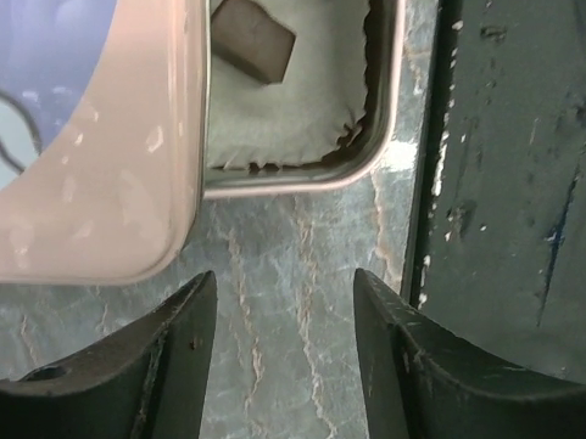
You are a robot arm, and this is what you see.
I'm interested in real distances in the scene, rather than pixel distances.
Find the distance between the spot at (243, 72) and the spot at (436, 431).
About 4.9 in, straight-line.
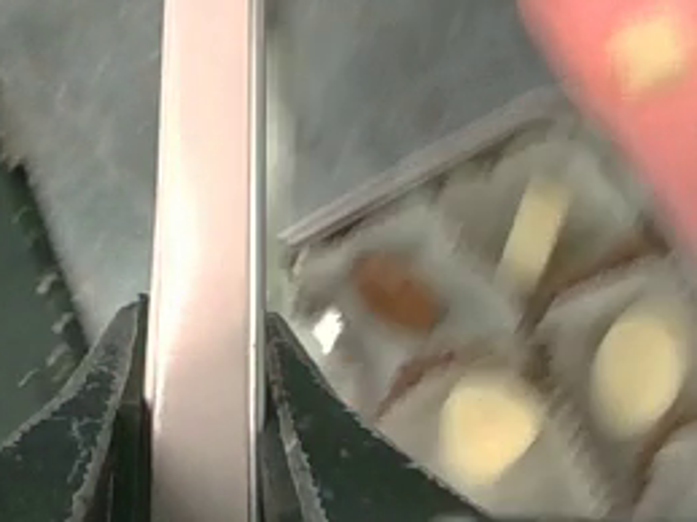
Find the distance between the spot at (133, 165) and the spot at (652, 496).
About 9.5 in, straight-line.
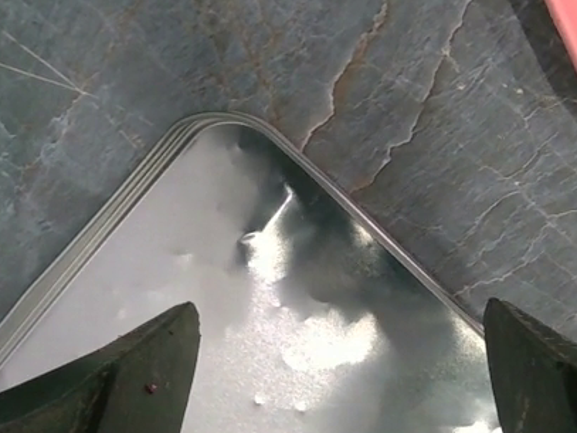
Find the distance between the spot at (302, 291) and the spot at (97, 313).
About 2.7 in, straight-line.
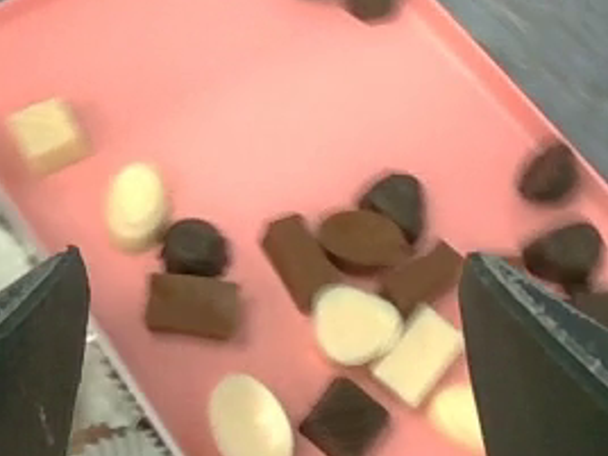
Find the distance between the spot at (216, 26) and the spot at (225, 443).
About 7.7 in, straight-line.
